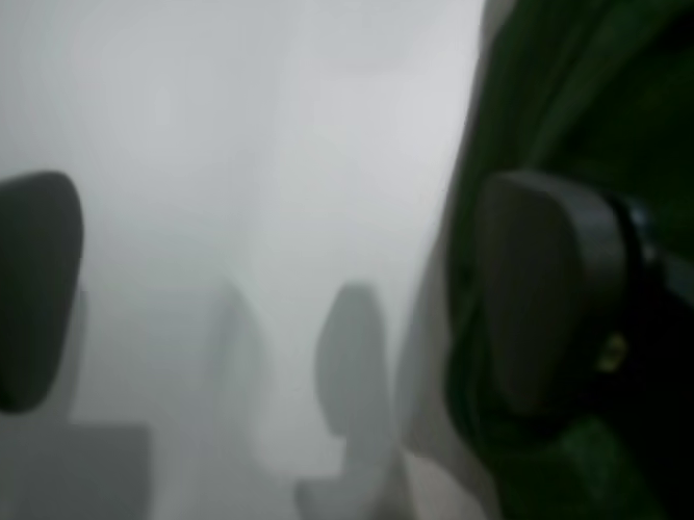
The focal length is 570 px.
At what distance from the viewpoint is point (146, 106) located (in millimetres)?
174

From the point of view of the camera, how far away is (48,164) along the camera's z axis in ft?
0.562

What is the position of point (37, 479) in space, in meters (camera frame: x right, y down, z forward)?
(-0.097, 0.069, 0.171)

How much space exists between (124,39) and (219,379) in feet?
0.373

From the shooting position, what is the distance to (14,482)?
0.170m

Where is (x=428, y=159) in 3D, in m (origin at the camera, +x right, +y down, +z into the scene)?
(0.025, -0.031, 0.177)

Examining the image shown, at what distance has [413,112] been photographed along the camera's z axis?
0.586ft

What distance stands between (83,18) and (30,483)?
15.1 cm

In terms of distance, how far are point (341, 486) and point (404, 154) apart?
0.337ft

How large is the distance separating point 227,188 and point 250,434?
0.076 meters

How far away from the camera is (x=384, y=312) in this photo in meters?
0.173

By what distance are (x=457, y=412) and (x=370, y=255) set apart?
2.03 inches

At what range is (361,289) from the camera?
173mm

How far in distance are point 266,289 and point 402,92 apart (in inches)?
2.96

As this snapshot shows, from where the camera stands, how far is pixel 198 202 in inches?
6.82

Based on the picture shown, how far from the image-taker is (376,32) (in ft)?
0.594

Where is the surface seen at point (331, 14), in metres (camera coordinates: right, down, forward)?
(-0.005, -0.080, 0.181)

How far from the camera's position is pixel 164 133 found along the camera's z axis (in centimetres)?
17.4
